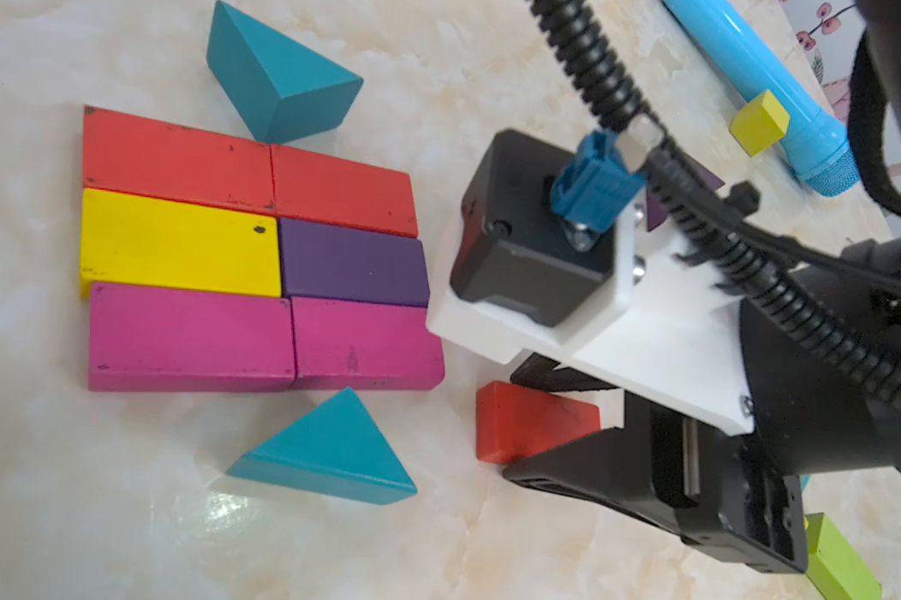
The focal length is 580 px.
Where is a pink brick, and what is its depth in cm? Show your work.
Position in the image: (170, 339)
Opposite edges: (191, 391), (193, 292)
Apparent size = sqrt((193 - 191)**2 + (391 - 292)**2) = 99 px
Actual size ~ 3.0 cm
Distance from the camera = focal length * actual size / apparent size = 580 * 3.0 / 99 = 17.6 cm
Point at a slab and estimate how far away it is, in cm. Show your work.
Position in the image: (353, 264)
Opposite edges: (351, 300), (357, 230)
Apparent size = sqrt((357 - 351)**2 + (300 - 230)**2) = 70 px
Actual size ~ 2.8 cm
Distance from the camera = focal length * actual size / apparent size = 580 * 2.8 / 70 = 23.2 cm
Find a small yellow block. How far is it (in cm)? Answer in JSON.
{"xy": [159, 243], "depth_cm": 18.6}
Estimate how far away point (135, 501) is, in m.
0.17
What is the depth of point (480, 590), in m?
0.22
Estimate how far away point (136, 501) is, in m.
0.17
